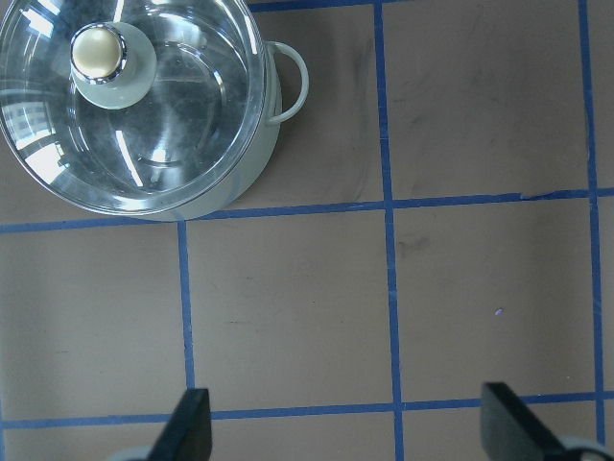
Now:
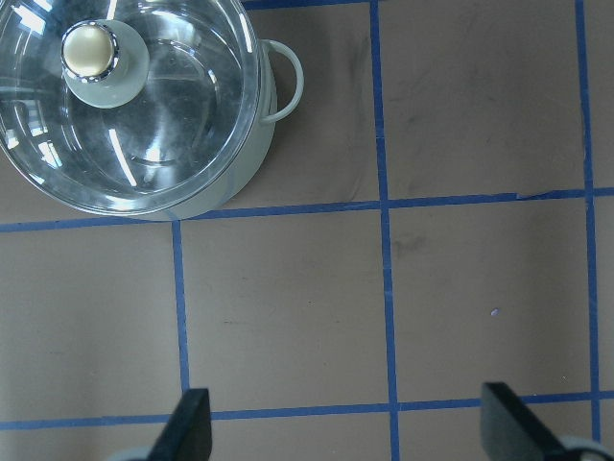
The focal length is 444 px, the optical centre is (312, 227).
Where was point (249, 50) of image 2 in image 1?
[255, 51]
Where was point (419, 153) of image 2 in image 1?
[423, 153]
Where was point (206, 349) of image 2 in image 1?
[212, 348]
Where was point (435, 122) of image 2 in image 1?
[439, 123]
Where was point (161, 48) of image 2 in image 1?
[168, 50]
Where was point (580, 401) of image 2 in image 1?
[585, 402]
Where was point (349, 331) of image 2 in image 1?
[354, 331]
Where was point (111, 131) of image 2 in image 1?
[118, 132]
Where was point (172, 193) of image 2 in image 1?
[178, 193]
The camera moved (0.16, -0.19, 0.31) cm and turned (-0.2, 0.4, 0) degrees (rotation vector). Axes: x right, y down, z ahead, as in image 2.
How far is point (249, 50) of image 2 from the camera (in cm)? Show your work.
In image 1: (255, 51)
Lens distortion: small
Without the rotation = (255, 51) rotated by (0.2, -0.4, 0) degrees = (252, 49)
Shift in x = 252 - 249 = 3 px, too small to triangulate
Estimated depth ~ 37.8 cm
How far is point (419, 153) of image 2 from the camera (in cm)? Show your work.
In image 1: (423, 153)
Lens distortion: small
Without the rotation = (423, 153) rotated by (0.2, -0.4, 0) degrees = (420, 152)
Shift in x = 420 - 419 = 1 px, too small to triangulate
Estimated depth ~ 51.1 cm
